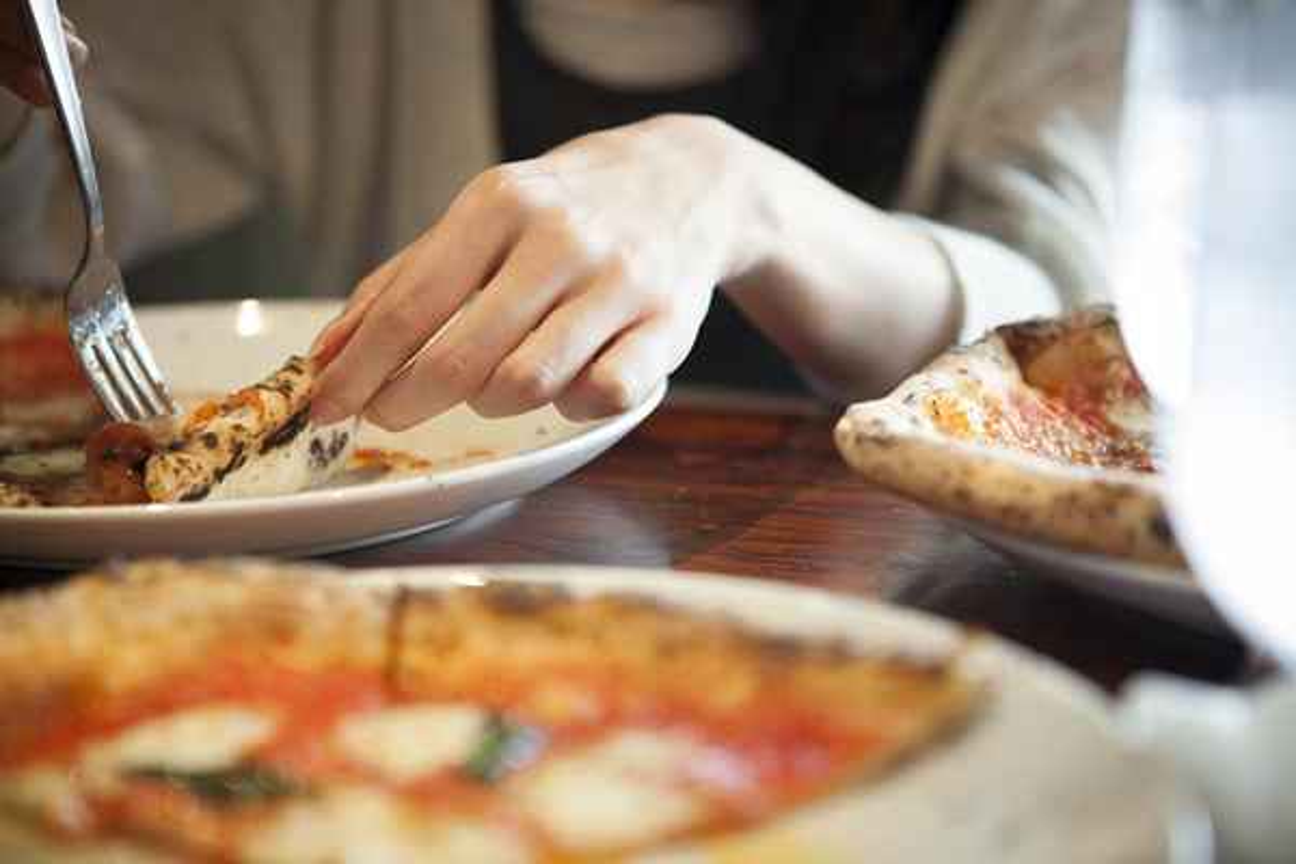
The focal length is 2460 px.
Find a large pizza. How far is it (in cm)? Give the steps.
Pixel: (1027, 437)
Opposite edges: (854, 407), (1156, 463)
Size in the image = √((1156 − 854)² + (463 − 407)²) = 307 px
Real size ≈ 13.0 cm
Distance = focal length × real size ÷ size in the image = 2460 × 13.0 ÷ 307 = 104.2 cm
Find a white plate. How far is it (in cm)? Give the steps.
Pixel: (1109, 577)
Opposite edges: (947, 517), (1227, 625)
Size in the image = √((1227 − 947)² + (625 − 517)²) = 300 px
Real size ≈ 10.8 cm
Distance = focal length × real size ÷ size in the image = 2460 × 10.8 ÷ 300 = 88.6 cm
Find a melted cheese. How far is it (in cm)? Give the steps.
Pixel: (616, 791)
Opposite edges: (523, 808), (705, 759)
Size in the image = √((705 − 523)² + (808 − 759)²) = 188 px
Real size ≈ 5.5 cm
Distance = focal length × real size ÷ size in the image = 2460 × 5.5 ÷ 188 = 72.0 cm
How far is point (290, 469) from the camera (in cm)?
113.4
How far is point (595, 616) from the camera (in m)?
0.792
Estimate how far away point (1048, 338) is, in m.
1.154
